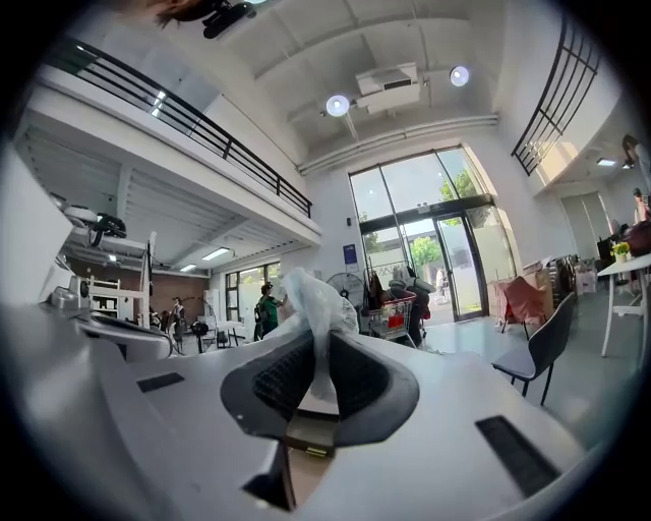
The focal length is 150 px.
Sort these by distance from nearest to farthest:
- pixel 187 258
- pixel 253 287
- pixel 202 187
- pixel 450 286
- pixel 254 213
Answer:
pixel 202 187 → pixel 254 213 → pixel 450 286 → pixel 187 258 → pixel 253 287

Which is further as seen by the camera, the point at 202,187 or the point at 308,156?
the point at 308,156

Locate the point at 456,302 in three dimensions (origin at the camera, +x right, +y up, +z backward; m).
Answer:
(2.907, -1.000, -2.752)

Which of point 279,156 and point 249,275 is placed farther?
point 249,275

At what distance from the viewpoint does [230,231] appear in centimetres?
274.7

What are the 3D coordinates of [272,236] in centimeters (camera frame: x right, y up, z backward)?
(-138.6, 55.2, -384.9)

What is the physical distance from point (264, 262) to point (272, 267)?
0.304 m

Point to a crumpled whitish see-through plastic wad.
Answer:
[313, 300]

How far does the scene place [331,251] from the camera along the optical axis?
155.55 inches

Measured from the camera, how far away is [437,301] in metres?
2.965

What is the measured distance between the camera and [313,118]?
362.3 cm

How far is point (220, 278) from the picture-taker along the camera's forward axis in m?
5.759

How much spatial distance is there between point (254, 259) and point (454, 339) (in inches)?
223.03

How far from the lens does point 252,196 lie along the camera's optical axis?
7.038 ft

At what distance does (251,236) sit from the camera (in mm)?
3610

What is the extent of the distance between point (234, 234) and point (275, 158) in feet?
7.086

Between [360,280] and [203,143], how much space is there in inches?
155.35

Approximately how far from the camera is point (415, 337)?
2.227 m
